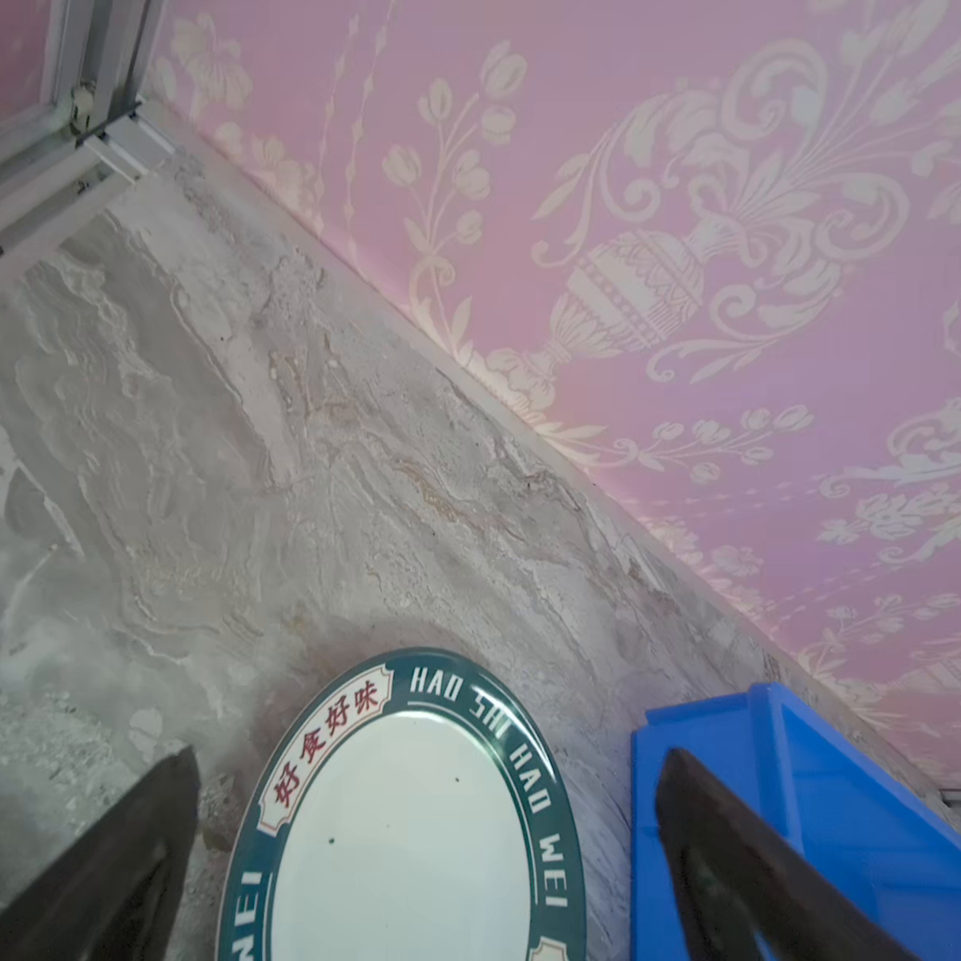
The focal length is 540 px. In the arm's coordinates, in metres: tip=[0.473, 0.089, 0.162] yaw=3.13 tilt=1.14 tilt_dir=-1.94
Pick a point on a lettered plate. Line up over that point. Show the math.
Lettered plate: at (404, 852)
Where the gripper would land: (173, 806)
Gap right in the image ≈ 0.099 m
Gap up in the image ≈ -0.015 m
Image right, in the arm's axes = (cos(yaw), sin(yaw)) = (cos(3.13), sin(3.13)) = (-1.000, 0.012)
Image up, in the arm's axes = (-sin(yaw), cos(yaw)) = (-0.012, -1.000)
Move = gap right × image right + gap up × image up = 0.099 × (-1.000, 0.012) + (-0.015) × (-0.012, -1.000) = (-0.099, 0.016) m
Target = tip + move = (0.473, 0.089) + (-0.099, 0.016) = (0.374, 0.105) m
Length of the move = √((-0.099)² + 0.016²) = 0.100 m
Already lined up (within 0.02 m)? 0.100 ≥ 0.02, so no
